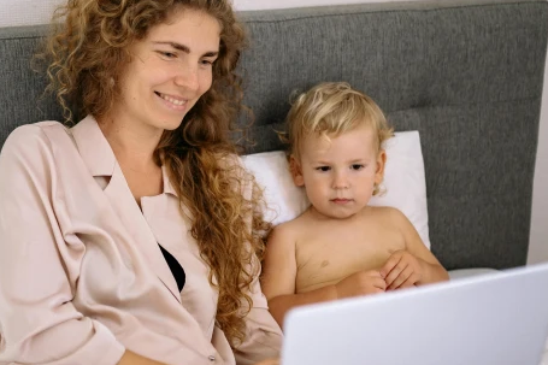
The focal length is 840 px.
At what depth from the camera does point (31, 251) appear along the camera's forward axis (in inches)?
51.6

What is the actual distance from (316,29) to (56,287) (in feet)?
2.76

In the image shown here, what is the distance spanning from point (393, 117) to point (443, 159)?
18 cm

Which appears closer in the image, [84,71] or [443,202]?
[84,71]

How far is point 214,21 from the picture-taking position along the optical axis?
60.9 inches

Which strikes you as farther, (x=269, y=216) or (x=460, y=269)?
(x=460, y=269)

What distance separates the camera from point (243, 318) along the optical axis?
160 cm

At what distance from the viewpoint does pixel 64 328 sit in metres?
1.30

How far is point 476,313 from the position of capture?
104cm

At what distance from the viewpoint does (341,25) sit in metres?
1.86

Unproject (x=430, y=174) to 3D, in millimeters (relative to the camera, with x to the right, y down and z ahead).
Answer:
(375, -20, 2041)

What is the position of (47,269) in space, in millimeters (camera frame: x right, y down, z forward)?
(-360, 138, 1319)

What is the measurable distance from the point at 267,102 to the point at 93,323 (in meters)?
0.71

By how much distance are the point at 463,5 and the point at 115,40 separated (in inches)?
35.6

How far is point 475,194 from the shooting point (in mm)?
2099

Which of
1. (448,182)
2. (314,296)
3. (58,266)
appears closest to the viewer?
(58,266)

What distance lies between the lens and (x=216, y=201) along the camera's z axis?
159 centimetres

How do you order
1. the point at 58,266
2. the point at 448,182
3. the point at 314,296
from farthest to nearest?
the point at 448,182 → the point at 314,296 → the point at 58,266

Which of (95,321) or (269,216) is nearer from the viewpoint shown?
(95,321)

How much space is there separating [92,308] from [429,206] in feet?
3.15

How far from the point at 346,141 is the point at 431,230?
1.57ft

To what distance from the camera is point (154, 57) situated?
58.7 inches

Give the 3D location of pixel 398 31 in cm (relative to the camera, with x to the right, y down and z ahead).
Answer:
(28, -34, 191)
